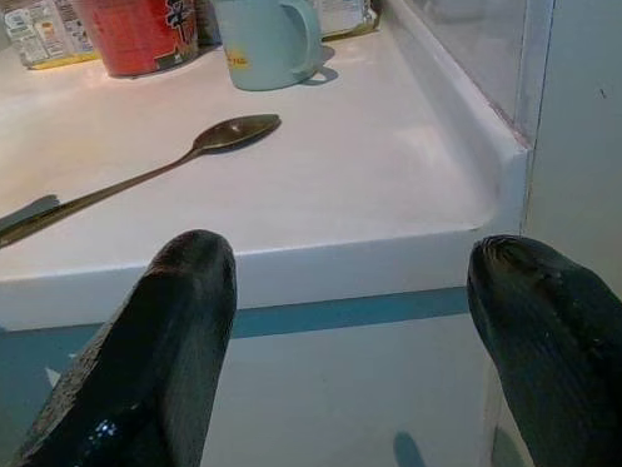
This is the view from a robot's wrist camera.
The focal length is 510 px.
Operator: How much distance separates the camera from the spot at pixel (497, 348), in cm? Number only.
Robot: 9.4
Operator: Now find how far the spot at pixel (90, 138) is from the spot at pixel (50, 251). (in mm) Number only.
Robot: 159
